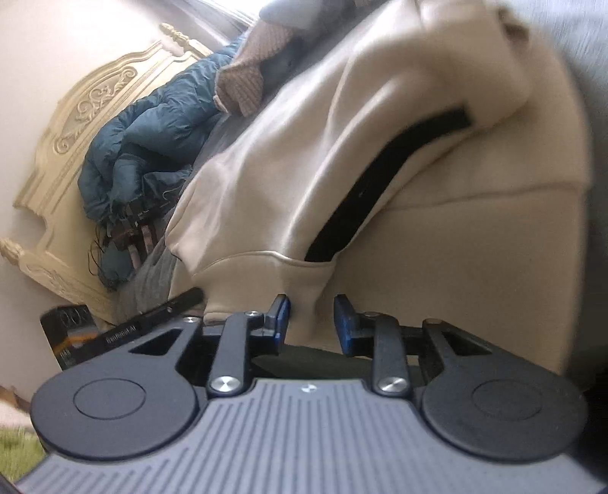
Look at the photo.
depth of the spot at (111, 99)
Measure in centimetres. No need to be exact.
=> 118 cm
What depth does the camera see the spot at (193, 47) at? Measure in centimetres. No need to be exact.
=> 161 cm
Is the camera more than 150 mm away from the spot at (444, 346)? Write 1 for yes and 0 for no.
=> 0
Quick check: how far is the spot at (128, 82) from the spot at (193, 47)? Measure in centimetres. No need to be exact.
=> 62 cm
